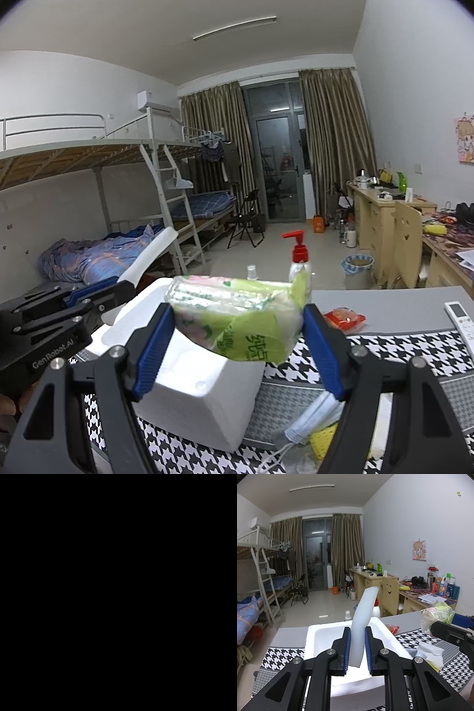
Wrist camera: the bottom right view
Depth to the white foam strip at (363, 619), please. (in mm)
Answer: 126 millimeters.
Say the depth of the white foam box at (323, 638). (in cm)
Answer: 23.6 centimeters.
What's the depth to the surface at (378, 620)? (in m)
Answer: 0.262 meters.
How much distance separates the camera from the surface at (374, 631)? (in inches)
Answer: 9.9 inches.
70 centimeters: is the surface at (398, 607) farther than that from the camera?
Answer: Yes.
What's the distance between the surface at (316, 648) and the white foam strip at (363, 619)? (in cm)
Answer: 13.1 centimeters.
